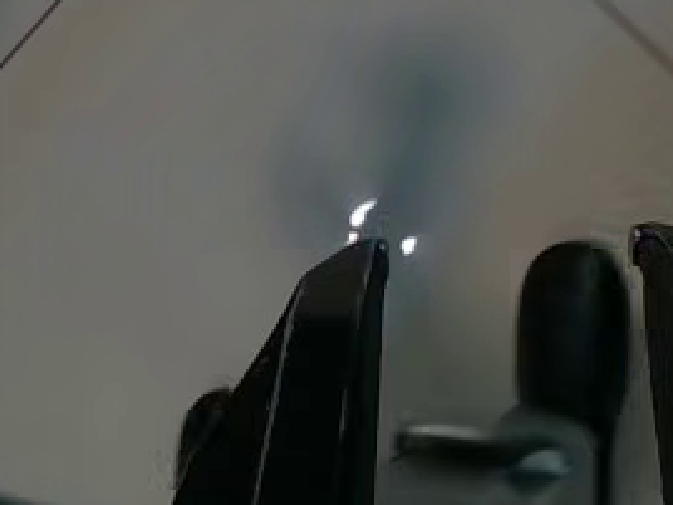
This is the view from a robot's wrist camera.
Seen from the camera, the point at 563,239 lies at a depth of 652 mm.
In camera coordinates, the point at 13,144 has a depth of 801 mm.
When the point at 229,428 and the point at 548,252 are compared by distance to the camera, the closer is the point at 229,428.
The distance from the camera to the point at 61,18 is 787 mm.
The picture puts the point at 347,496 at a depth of 74 mm.
